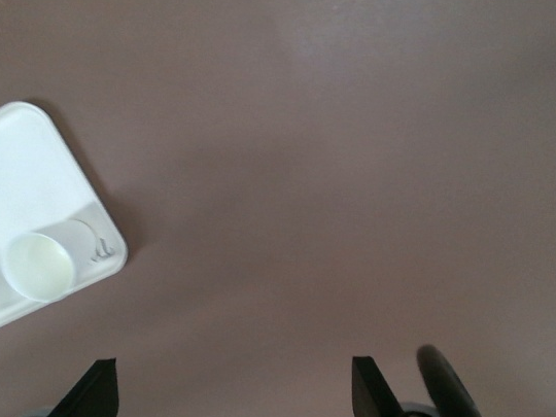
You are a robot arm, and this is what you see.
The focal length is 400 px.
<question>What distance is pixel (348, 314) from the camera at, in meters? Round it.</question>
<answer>0.51 m</answer>
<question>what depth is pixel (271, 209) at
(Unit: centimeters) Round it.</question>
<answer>47 cm</answer>
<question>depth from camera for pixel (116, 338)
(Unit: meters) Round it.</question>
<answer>0.52 m</answer>
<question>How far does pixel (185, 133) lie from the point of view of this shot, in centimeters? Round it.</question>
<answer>44 cm</answer>
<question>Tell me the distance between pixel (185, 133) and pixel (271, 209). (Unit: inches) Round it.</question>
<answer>5 in</answer>
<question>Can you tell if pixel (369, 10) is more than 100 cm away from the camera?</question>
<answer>no</answer>
